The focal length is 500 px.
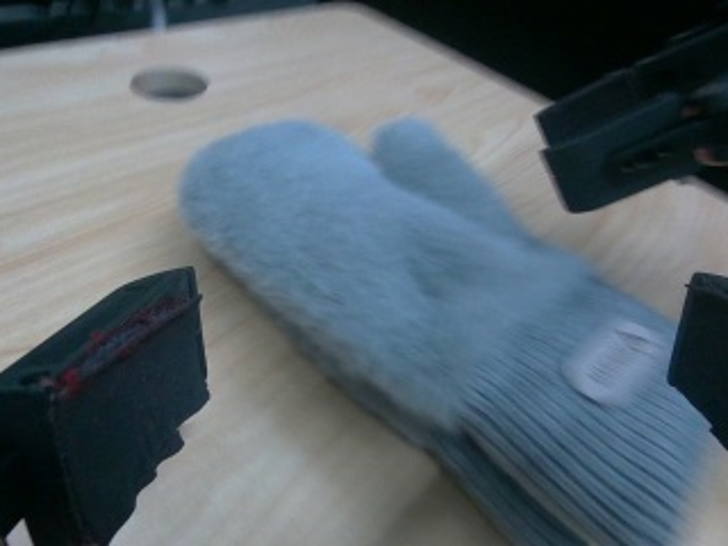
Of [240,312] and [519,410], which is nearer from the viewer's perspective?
[519,410]

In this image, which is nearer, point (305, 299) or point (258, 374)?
point (305, 299)

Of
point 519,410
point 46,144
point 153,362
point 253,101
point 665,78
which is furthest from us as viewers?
point 253,101

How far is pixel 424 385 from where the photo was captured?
0.515 feet

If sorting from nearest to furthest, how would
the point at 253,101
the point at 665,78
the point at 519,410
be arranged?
the point at 519,410 → the point at 665,78 → the point at 253,101

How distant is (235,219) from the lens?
19.1 centimetres

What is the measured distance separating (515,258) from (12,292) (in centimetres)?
20.4

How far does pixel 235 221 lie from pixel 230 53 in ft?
0.877

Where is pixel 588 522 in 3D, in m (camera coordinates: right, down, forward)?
(0.063, 0.070, 0.134)

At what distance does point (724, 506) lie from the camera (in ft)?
0.585

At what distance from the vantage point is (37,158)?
0.274 m

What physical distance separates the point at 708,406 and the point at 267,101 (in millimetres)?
332

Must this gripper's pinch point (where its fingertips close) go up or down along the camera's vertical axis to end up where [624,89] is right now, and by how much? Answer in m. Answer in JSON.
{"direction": "up", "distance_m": 0.076}

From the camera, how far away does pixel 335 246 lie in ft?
0.601

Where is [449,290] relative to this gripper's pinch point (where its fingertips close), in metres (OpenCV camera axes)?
(0.015, -0.001, 0.066)

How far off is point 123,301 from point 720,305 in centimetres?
9.4

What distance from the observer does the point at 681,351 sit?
8.7 cm

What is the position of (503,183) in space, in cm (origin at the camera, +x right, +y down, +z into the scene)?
(9.1, -5.9, 31.8)

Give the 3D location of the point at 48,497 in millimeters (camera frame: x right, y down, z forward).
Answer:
(-37, 26, 59)

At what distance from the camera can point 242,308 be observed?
218 millimetres

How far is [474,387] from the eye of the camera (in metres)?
0.154

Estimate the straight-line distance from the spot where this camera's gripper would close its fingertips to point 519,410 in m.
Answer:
0.059

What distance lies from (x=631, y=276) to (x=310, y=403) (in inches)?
7.61

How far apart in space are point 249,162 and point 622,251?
21.7 centimetres

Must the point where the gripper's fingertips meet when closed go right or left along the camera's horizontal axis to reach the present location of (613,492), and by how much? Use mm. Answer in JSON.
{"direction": "right", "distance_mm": 53}

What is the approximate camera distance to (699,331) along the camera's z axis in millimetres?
82

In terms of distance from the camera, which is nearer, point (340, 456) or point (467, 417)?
point (467, 417)
